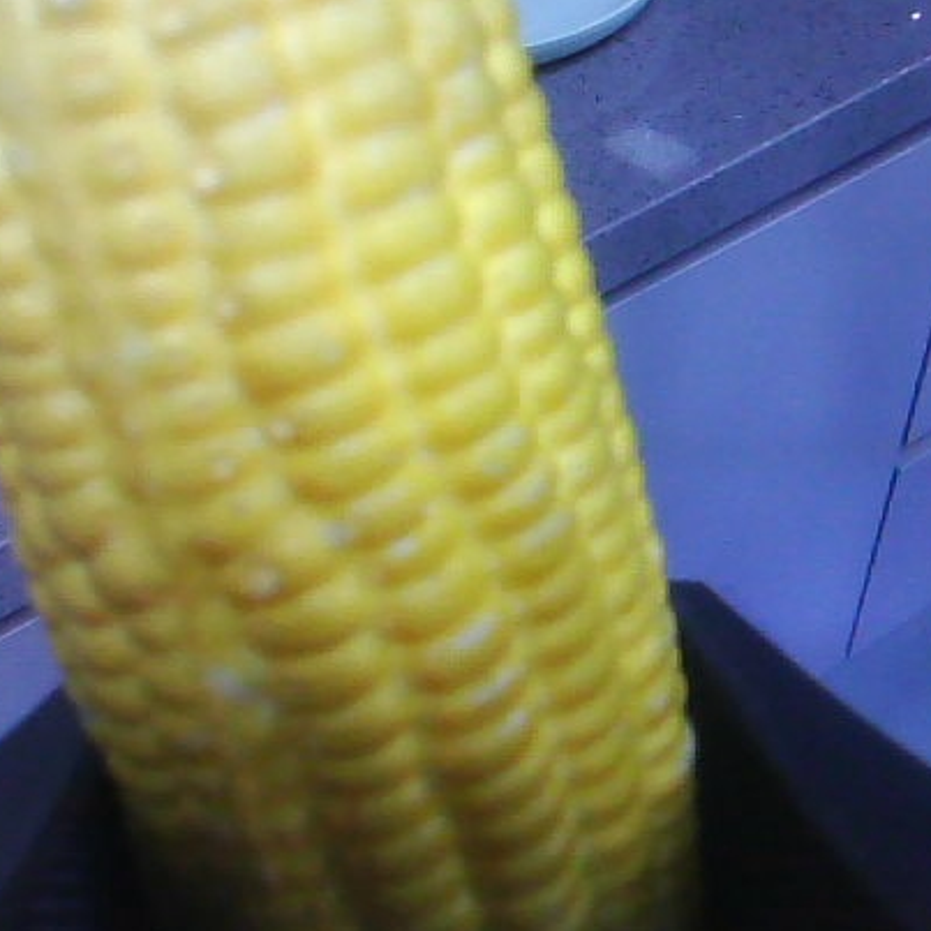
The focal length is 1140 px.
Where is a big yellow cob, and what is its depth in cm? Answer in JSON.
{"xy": [218, 144], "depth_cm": 6.9}
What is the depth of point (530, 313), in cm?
8.0
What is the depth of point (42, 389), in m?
0.075
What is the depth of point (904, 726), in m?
1.244
